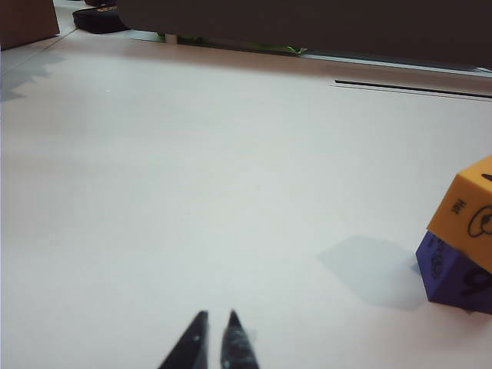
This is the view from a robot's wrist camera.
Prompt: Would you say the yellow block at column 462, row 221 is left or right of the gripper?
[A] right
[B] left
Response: A

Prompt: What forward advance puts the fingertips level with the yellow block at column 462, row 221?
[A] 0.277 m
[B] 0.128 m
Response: B

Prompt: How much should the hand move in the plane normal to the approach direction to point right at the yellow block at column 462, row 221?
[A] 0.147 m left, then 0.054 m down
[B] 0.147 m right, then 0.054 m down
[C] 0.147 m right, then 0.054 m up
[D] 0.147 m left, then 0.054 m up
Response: B

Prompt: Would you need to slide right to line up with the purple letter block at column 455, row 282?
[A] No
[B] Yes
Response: B

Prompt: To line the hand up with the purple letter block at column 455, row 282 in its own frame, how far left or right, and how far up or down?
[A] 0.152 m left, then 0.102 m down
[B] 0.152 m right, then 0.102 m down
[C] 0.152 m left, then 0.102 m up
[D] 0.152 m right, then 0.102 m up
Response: B

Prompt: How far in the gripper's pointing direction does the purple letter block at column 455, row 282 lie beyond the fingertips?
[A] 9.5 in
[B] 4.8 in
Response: B

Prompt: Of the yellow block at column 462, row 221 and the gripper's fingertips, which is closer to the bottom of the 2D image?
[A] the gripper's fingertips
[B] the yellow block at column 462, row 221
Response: A

